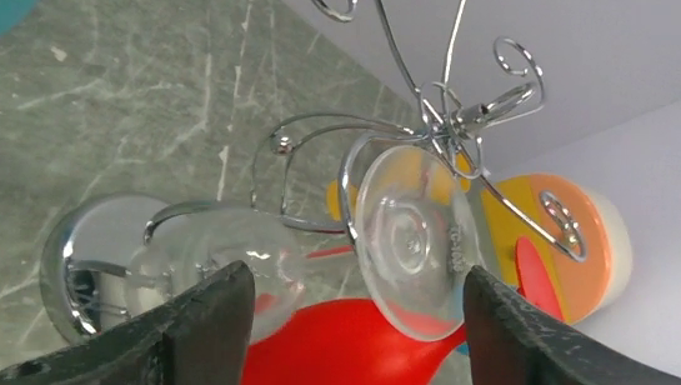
Operator: From the viewpoint of this shot, is the point at x=316, y=40 under 200 centimetres away? Answer in JSON.
Robot: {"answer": true}
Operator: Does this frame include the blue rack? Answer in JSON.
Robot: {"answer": false}
Operator: At which pixel can you see a rack, and how far away, in centimeters? Answer in JSON.
Robot: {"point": [80, 253], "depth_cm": 42.2}
